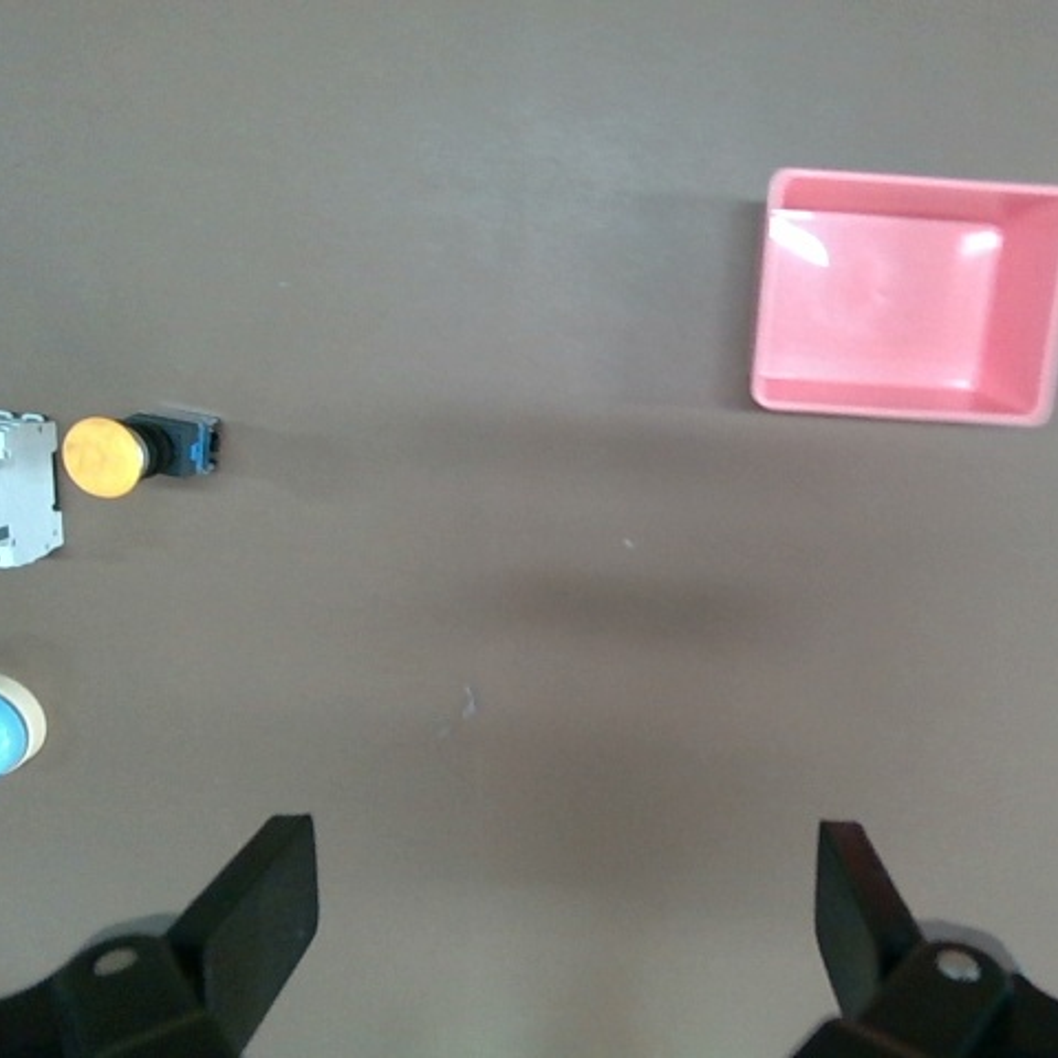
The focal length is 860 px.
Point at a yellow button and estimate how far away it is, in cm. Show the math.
Pixel: (104, 452)
Opposite edges: (67, 439), (142, 476)
Size in pixels = sqrt((142 - 67)^2 + (476 - 439)^2) = 84 px
True size ≈ 4.0 cm
Distance = focal length * true size / size in pixels = 860 * 4.0 / 84 = 41.0 cm
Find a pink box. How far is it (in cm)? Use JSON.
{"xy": [918, 292], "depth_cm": 46.8}
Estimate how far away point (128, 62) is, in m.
0.437
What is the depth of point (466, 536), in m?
0.502
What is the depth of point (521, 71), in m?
0.440
